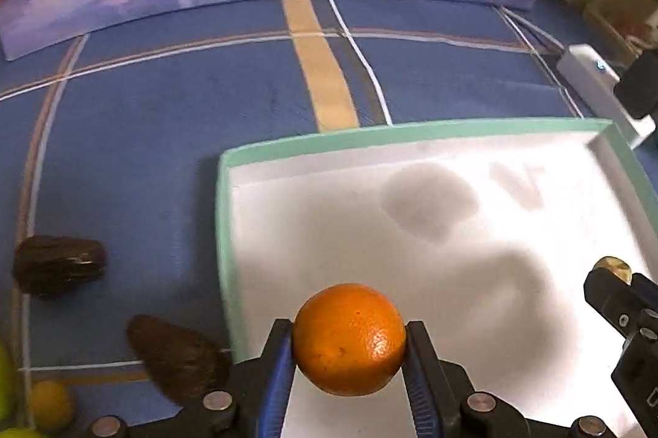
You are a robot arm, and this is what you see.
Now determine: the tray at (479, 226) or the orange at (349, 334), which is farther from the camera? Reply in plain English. When the tray at (479, 226) and the orange at (349, 334) are compared by camera distance, the farther is the tray.
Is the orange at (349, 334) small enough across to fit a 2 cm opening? No
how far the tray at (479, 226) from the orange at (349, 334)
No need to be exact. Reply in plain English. The segment joining the tray at (479, 226) and the orange at (349, 334) has a length of 14 cm.
